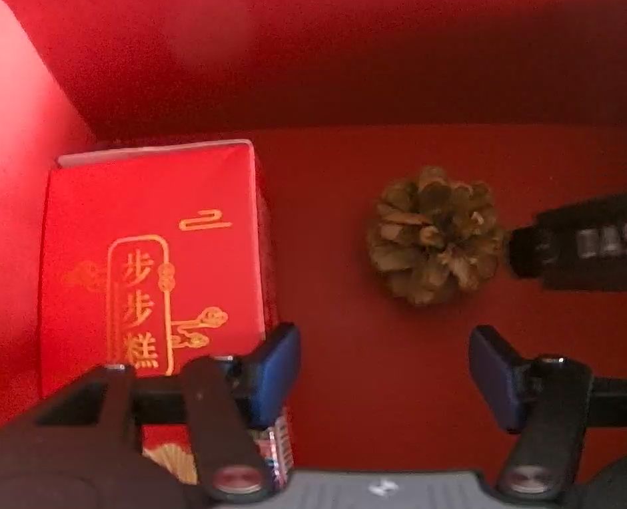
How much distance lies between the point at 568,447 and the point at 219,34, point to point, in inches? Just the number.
6.1

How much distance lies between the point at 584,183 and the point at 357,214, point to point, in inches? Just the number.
4.5

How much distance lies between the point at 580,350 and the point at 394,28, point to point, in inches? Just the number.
6.1

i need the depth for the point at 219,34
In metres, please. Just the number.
0.154

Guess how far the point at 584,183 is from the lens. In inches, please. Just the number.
8.5

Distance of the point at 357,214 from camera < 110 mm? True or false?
false

